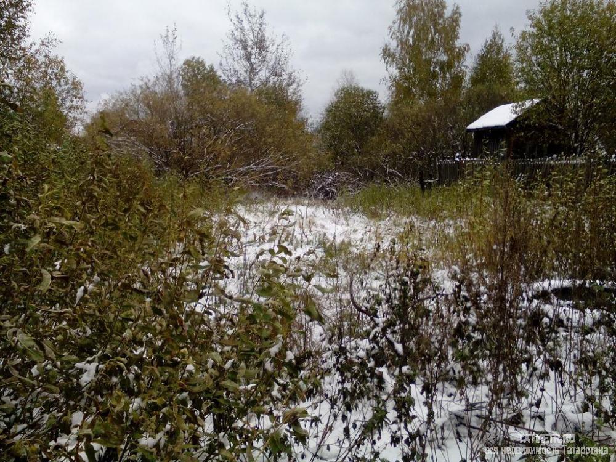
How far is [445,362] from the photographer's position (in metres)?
2.65

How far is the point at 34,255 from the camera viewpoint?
4.85ft

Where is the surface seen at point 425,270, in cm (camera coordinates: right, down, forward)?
(92, 31, 352)

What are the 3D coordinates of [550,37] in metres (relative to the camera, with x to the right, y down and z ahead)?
(7.72, -6.17, 14.32)

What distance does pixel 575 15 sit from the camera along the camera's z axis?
46.0 feet

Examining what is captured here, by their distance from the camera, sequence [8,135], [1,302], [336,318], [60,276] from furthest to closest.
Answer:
[336,318]
[8,135]
[1,302]
[60,276]

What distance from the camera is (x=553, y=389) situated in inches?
103

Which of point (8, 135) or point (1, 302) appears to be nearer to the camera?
point (1, 302)

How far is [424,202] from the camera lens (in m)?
7.59

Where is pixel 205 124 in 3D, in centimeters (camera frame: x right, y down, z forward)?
(-233, -242, 1023)

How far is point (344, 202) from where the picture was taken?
870cm

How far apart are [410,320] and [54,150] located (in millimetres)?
4015

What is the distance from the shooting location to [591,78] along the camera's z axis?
45.7 feet

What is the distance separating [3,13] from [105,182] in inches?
545

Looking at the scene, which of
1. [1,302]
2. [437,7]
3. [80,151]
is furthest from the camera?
[437,7]

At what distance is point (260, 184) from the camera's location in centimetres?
926

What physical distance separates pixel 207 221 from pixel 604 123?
50.7ft

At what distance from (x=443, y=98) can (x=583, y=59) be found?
18.8 feet

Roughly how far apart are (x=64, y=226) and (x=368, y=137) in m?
20.5

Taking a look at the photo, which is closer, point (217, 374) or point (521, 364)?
point (217, 374)

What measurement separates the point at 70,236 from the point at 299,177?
10.6 m

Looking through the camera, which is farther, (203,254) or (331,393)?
(331,393)

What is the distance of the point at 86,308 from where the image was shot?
130 centimetres
